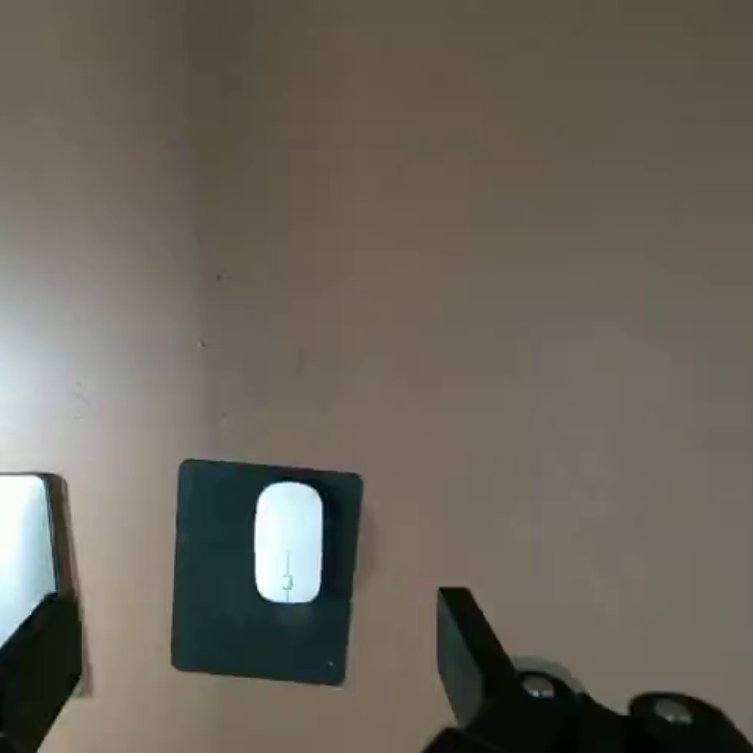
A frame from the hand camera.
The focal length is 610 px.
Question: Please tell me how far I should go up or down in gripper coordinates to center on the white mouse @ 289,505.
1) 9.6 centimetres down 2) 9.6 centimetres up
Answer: 1)

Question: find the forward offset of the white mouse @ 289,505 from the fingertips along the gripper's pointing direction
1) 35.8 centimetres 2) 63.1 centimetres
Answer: 1)

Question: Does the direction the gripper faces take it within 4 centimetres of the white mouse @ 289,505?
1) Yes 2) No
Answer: 2)

